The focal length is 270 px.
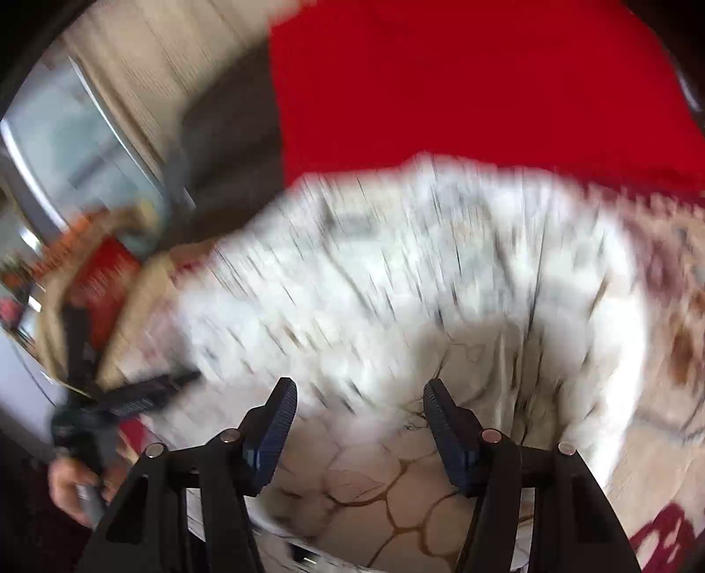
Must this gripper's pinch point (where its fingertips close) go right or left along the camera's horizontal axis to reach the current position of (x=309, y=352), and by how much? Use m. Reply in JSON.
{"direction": "left", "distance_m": 0.036}

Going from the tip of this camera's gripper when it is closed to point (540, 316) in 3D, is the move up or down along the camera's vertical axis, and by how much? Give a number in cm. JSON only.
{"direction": "up", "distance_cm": 3.2}

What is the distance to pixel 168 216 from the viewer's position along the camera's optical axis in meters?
0.68

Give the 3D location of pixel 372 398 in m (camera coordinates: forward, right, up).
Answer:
(0.162, 0.010, -0.056)

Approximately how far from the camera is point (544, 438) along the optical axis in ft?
0.30

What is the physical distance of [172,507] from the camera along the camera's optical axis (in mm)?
46

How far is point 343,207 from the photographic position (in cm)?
33.6

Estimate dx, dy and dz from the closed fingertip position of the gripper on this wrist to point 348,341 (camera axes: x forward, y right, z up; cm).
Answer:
(7.1, -0.7, 1.2)

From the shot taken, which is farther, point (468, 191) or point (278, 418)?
point (468, 191)

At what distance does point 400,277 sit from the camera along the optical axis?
232 mm

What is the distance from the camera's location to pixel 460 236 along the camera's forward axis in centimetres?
19.7

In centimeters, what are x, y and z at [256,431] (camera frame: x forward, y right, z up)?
(8.0, -3.3, -4.1)

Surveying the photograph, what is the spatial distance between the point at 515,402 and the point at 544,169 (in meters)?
0.35

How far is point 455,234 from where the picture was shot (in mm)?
202

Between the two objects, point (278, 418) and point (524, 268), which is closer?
point (278, 418)

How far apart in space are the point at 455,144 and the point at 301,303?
0.31 metres

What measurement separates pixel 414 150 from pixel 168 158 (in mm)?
765

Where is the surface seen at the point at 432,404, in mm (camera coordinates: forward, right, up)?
(103, 31, -39)

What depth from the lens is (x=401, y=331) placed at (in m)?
0.20

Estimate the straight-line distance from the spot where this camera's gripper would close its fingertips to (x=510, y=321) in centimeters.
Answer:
9.1

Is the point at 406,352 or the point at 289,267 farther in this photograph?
the point at 289,267

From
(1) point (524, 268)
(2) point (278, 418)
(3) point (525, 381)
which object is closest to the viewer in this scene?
(2) point (278, 418)

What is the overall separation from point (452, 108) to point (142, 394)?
539 mm

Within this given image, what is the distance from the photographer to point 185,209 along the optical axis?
597 millimetres

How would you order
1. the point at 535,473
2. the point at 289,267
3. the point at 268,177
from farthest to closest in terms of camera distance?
the point at 268,177 > the point at 289,267 > the point at 535,473

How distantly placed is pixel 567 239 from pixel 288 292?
0.24 metres

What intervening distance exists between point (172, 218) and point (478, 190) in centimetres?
81.7
